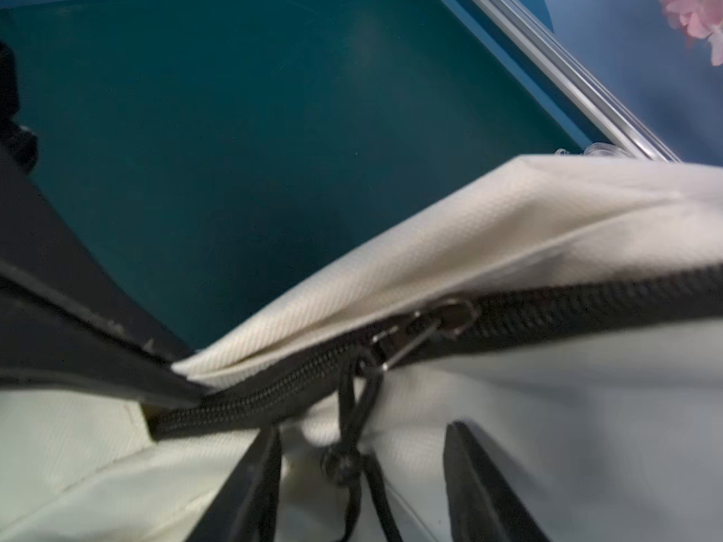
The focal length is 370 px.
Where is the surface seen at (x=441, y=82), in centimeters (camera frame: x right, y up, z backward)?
(12.4, 27.4, -56.7)

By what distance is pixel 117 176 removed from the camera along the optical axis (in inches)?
14.68

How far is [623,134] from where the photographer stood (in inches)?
19.68

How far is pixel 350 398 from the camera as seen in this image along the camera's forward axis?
0.316ft

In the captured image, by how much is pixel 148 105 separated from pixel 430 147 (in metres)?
0.35

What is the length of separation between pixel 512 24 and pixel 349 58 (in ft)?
0.86

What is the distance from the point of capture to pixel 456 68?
0.59 m

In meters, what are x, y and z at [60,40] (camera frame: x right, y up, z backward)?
(-0.364, 0.260, -0.427)

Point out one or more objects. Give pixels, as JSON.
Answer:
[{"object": "pull cord", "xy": [342, 464]}]

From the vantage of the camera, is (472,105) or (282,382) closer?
(282,382)

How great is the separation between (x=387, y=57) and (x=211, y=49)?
0.26m

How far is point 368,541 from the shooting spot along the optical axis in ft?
0.36

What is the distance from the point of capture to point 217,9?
20.41 inches

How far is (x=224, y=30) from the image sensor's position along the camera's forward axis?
50.3 centimetres

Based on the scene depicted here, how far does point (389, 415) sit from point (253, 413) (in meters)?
0.04

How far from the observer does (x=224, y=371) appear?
0.10 metres

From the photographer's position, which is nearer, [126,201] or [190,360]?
[190,360]
